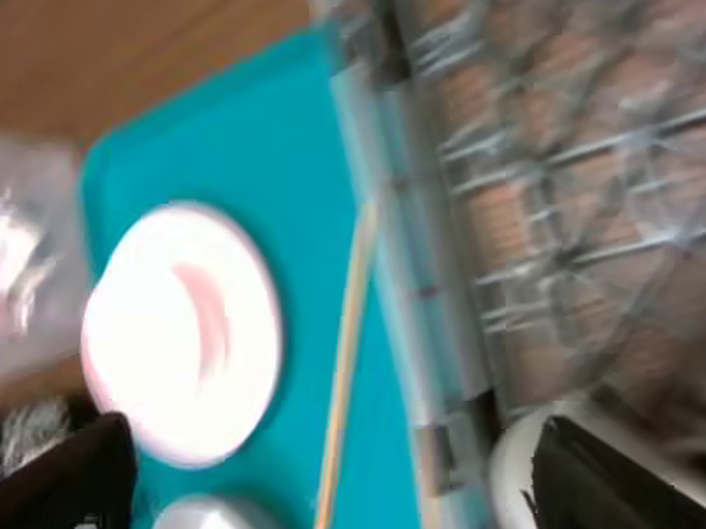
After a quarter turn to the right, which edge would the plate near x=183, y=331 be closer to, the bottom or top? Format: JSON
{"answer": "top"}
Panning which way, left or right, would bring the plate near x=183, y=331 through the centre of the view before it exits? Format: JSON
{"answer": "left"}
